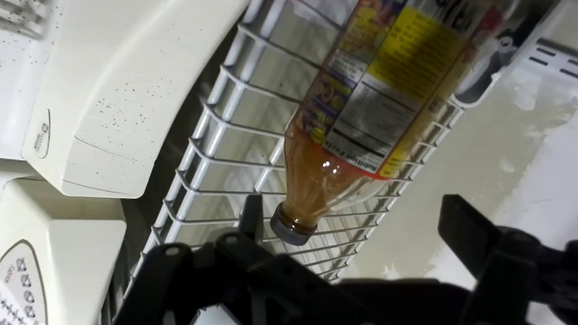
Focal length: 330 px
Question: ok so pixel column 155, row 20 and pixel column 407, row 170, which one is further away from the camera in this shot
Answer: pixel column 407, row 170

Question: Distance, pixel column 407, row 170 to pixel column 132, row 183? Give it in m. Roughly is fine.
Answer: 0.37

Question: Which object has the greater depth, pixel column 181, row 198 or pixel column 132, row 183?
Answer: pixel column 132, row 183

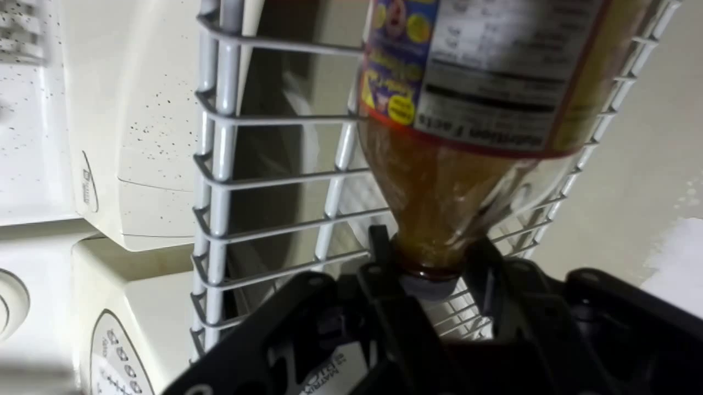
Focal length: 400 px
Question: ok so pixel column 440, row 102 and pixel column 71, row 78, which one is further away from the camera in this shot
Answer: pixel column 71, row 78

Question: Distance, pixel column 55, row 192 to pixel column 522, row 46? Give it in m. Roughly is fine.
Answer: 0.47

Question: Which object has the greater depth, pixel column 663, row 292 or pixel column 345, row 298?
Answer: pixel column 663, row 292

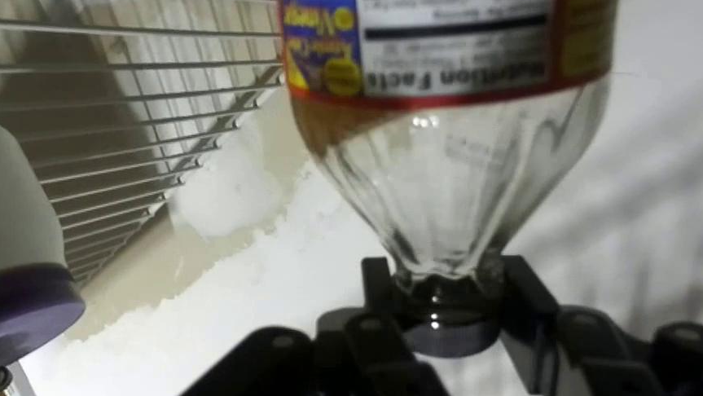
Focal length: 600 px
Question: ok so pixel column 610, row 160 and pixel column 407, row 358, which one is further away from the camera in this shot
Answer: pixel column 610, row 160

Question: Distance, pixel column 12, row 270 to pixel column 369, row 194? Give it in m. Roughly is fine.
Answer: 0.16

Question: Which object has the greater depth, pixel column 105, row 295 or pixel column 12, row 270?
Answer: pixel column 105, row 295

